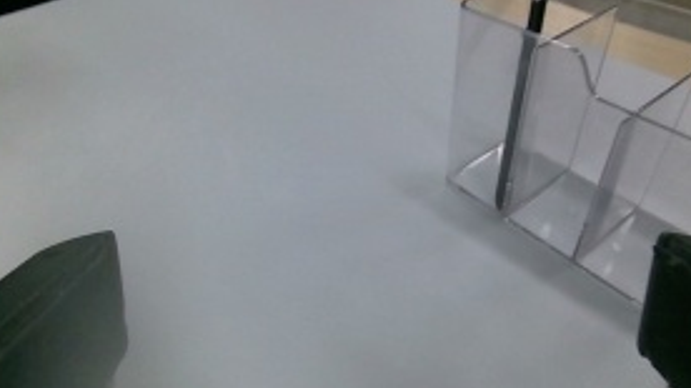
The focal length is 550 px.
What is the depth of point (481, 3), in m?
0.244
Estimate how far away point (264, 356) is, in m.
0.230
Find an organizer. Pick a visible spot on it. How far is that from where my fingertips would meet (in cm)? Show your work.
Where the fingertips would meet: pixel (375, 245), depth ≈ 11.2 cm
Organizer: pixel (674, 96), depth ≈ 21.9 cm
Ahead = object depth - fingertip depth = 21.9 - 11.2 = 10.7 cm
Right of the fingertips ≈ 13.0 cm
Down from the fingertips ≈ -5.4 cm
Distance = √(ahead² + right² + down²) = √(10.7² + 13.0² + (-5.4)²) = 17.7 cm
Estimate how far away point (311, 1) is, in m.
0.489
